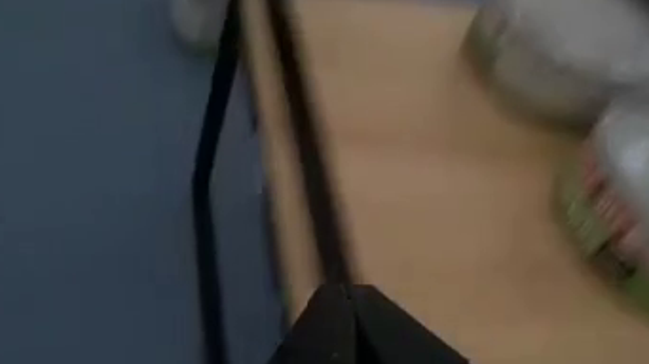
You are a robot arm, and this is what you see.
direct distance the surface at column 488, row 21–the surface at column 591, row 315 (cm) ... 12.7
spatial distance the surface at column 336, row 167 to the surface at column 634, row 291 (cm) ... 10.8
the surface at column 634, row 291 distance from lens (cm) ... 21.3
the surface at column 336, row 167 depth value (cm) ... 22.3
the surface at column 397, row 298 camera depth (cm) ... 19.2
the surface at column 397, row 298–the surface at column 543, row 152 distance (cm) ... 10.7
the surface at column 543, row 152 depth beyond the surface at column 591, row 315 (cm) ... 5.1
